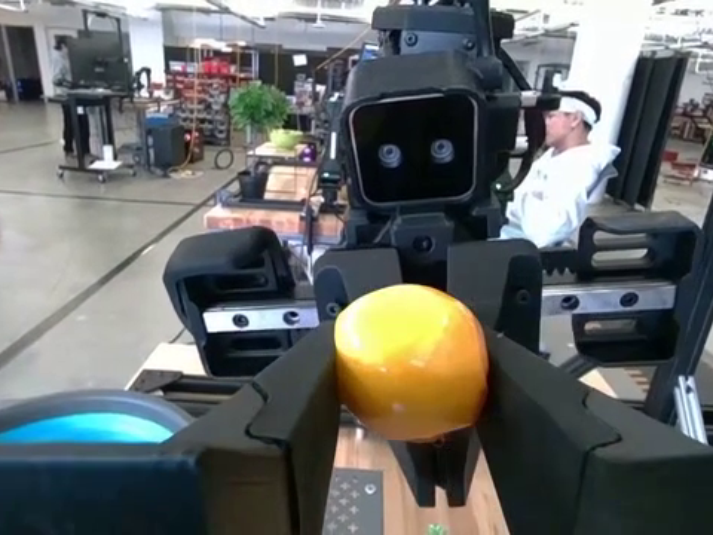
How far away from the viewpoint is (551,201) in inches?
78.29

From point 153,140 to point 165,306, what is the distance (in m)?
3.07

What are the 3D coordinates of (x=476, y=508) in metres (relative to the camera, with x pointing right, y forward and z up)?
(0.135, 0.536, -0.272)

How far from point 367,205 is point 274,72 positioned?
5363 millimetres

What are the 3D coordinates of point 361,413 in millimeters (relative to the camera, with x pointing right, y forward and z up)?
(1, 90, -27)

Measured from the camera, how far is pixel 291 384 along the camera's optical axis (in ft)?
0.25

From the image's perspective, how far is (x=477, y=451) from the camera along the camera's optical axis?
0.377 ft

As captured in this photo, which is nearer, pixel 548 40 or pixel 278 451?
pixel 278 451

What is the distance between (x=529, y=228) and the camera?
6.574 ft

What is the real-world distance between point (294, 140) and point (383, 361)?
2079 mm

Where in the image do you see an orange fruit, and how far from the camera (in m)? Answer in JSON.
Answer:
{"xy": [412, 361], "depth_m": 0.084}

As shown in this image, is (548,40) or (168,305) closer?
(168,305)

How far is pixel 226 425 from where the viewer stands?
63 mm

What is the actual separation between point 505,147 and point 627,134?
5.17m

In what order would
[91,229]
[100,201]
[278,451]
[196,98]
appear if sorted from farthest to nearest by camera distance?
[196,98], [100,201], [91,229], [278,451]

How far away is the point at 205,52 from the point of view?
5.15 metres

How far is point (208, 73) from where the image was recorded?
5182 mm

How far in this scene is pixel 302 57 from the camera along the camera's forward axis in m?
4.91
